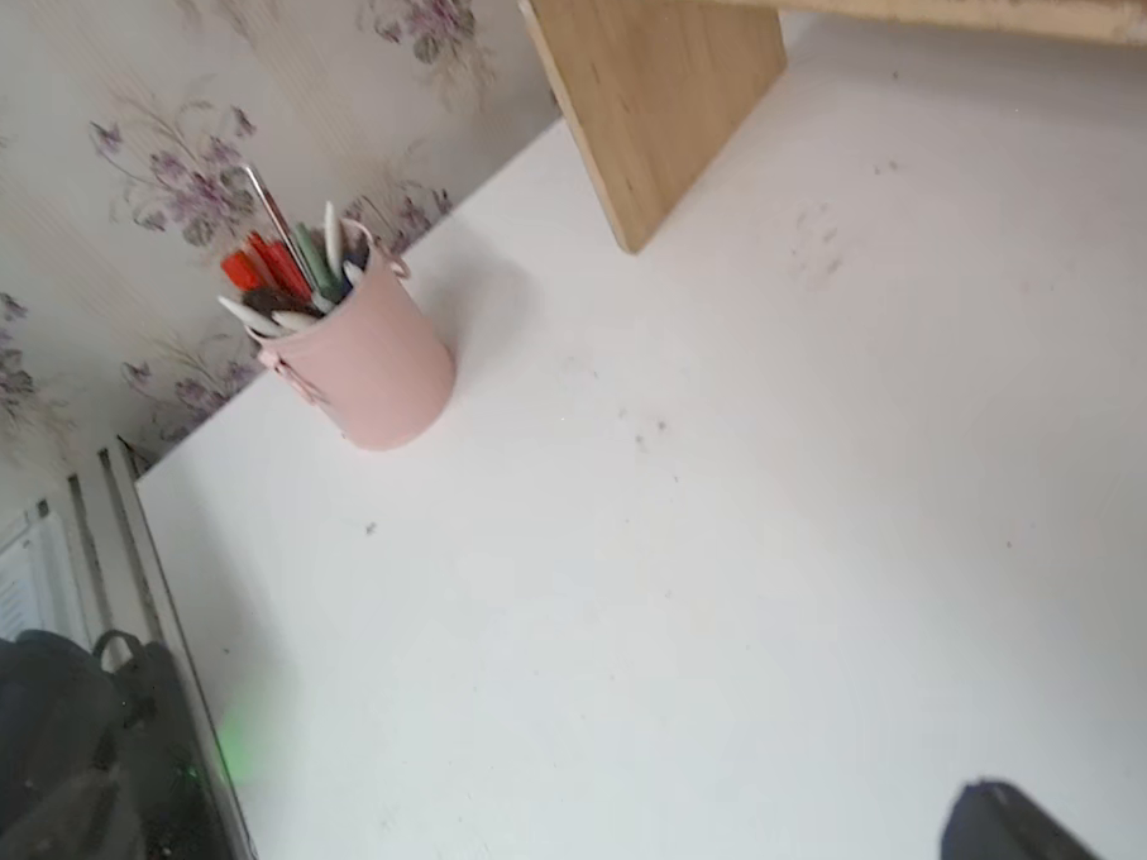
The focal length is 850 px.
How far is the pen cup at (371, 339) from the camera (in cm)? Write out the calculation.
Physical size ≈ 8.6 cm
Opposite edges: (316, 403), (410, 296)
Apparent size = √((410 - 316)² + (403 - 296)²) = 142 px
Distance = focal length · physical size / apparent size = 850 · 8.6 / 142 = 51.5 cm
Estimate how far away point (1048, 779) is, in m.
0.33
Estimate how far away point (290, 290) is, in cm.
54.2
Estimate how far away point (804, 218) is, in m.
0.56
